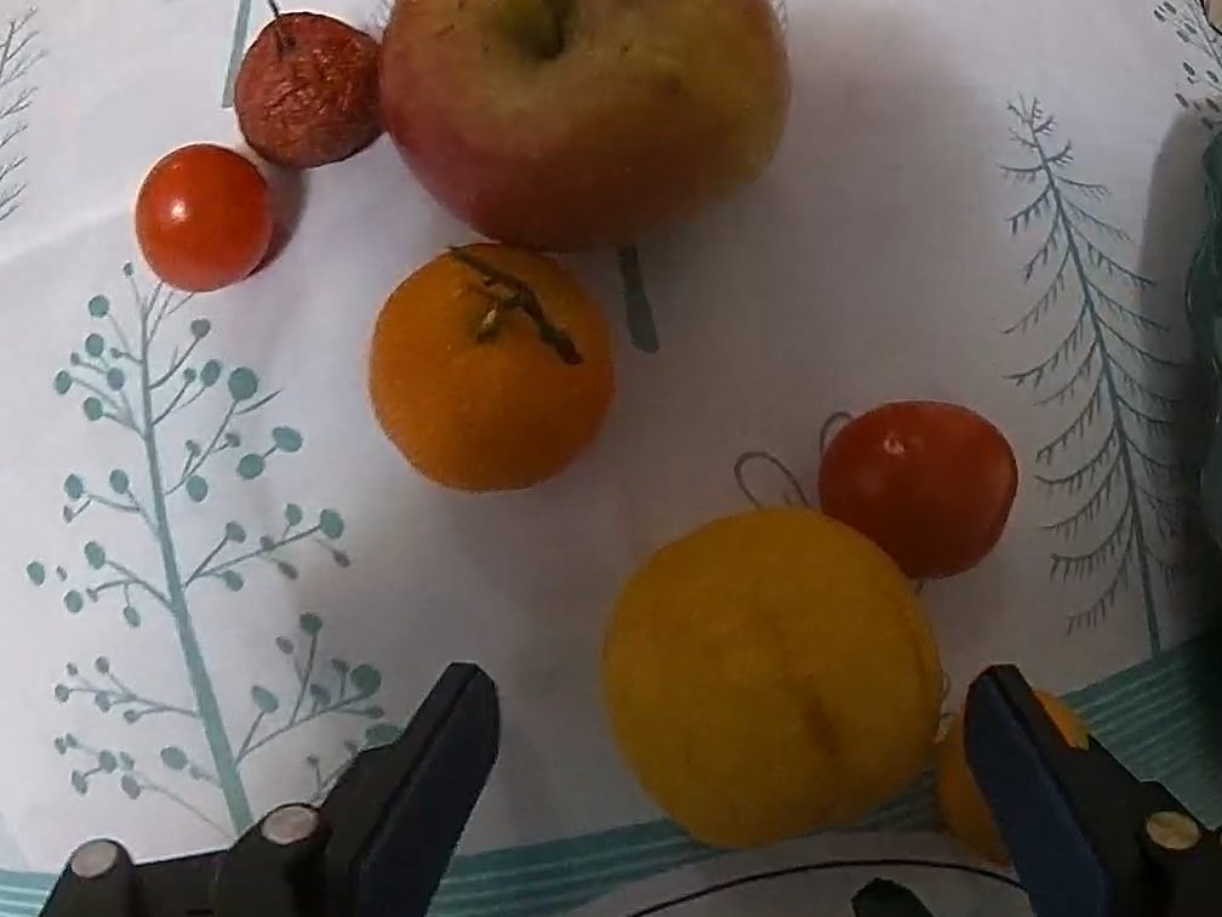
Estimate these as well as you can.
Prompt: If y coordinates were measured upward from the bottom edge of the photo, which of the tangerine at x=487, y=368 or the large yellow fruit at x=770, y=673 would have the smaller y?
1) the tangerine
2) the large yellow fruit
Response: 2) the large yellow fruit

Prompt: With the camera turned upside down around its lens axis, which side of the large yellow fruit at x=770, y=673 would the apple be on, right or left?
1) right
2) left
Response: 1) right

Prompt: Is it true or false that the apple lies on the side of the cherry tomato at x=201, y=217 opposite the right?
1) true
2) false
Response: 2) false

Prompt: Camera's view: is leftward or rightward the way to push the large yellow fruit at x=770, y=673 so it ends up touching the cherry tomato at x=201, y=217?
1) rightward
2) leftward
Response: 2) leftward

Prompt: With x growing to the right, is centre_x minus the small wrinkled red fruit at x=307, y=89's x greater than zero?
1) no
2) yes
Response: 2) yes

